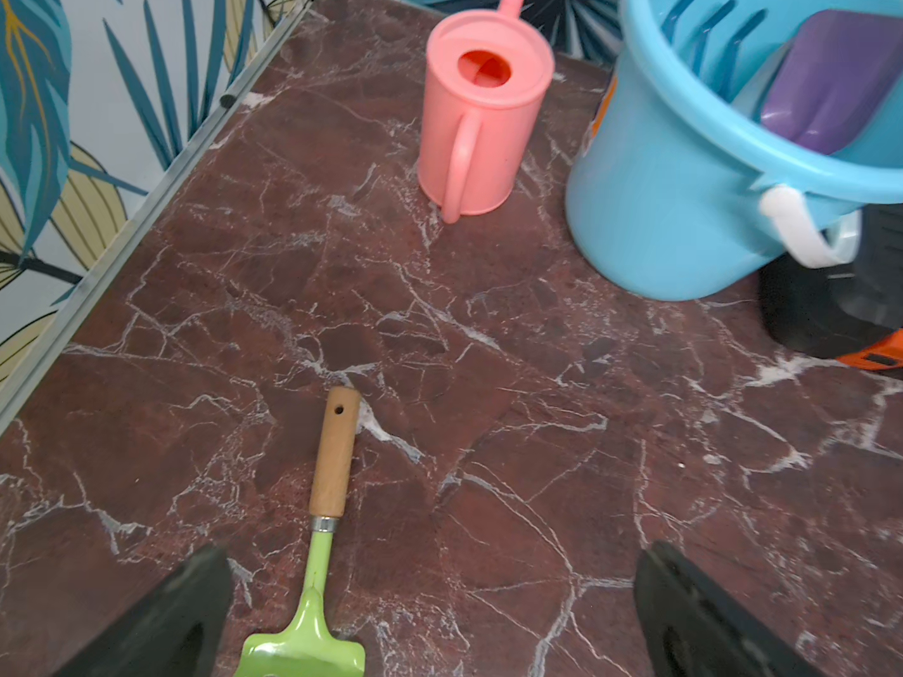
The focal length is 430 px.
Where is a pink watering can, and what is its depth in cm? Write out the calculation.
Pixel: (490, 55)
Endpoints: (426, 82), (545, 91)
Size in the image = sqrt((545 - 426)^2 + (91 - 82)^2) = 119 px
Physical size: about 8.7 cm
Distance = focal length * physical size / size in the image = 430 * 8.7 / 119 = 31.4 cm
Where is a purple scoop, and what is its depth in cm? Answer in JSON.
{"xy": [853, 52], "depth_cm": 24.5}
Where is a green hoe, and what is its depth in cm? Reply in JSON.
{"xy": [300, 655], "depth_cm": 26.2}
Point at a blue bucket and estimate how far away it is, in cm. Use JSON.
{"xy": [688, 200], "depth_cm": 26.1}
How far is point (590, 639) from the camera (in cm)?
29.4
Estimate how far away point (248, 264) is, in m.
0.380
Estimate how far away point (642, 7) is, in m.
0.234
